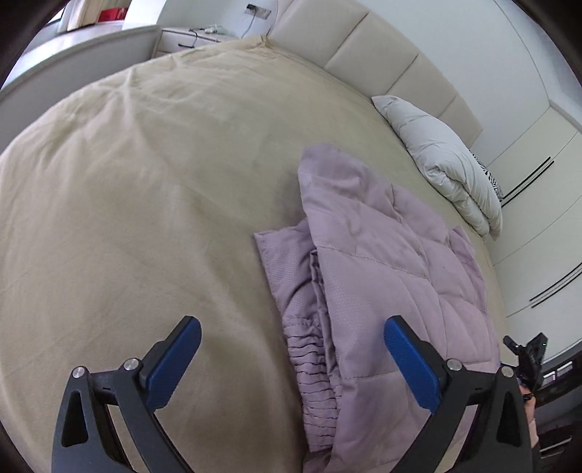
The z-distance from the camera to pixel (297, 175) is 25.9 centimeters.
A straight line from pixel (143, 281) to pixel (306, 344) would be 10.9 centimeters long.
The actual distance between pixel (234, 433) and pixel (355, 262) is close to 13.0 centimeters.
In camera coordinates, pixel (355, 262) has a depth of 14.1 centimeters.
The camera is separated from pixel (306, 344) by 13.1 centimeters.
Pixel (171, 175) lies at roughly 16.3 centimeters from the camera.
